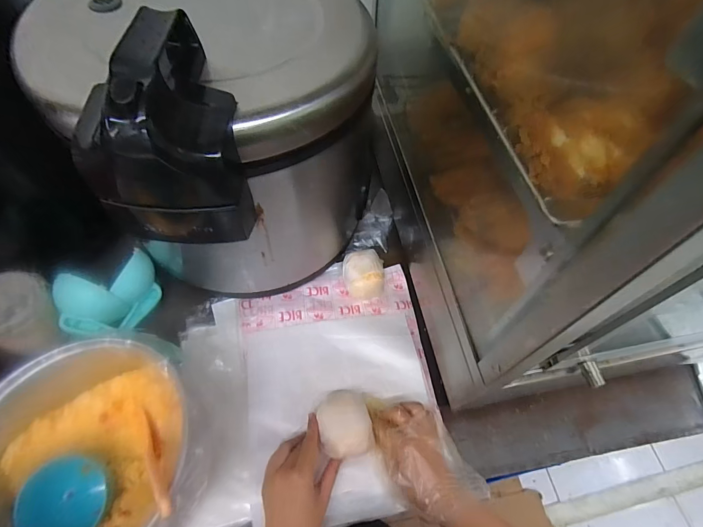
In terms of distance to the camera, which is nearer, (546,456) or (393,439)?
(393,439)

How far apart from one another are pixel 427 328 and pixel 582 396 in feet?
0.820

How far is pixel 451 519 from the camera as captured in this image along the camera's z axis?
39.7 cm

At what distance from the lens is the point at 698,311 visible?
60.7 cm

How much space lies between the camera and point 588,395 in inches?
21.08

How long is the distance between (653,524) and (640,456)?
0.666 ft

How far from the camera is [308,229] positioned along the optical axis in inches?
21.69

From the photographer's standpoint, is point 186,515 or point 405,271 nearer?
point 186,515

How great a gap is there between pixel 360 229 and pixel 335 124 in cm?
34.7

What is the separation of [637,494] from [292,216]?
5.019 feet

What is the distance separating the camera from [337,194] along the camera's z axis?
21.18 inches

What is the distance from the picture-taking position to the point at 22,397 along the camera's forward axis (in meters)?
0.431

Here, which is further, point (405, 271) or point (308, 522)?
point (405, 271)

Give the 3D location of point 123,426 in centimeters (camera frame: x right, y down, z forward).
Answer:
(-28.5, 20.5, 46.7)

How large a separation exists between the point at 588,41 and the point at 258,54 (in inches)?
11.85

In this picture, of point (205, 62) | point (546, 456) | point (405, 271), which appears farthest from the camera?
point (405, 271)

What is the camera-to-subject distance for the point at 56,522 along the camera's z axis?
42.3 centimetres

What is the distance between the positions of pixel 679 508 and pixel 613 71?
160.3 cm

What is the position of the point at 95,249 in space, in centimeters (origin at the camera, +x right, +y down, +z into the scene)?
(-41.1, -2.2, 61.0)

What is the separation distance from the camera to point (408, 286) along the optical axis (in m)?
0.619

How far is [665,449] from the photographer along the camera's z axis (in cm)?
123.8

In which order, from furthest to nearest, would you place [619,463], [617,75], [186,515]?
[619,463], [186,515], [617,75]

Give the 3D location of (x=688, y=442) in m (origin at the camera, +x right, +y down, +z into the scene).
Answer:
(1.179, 0.628, 1.234)
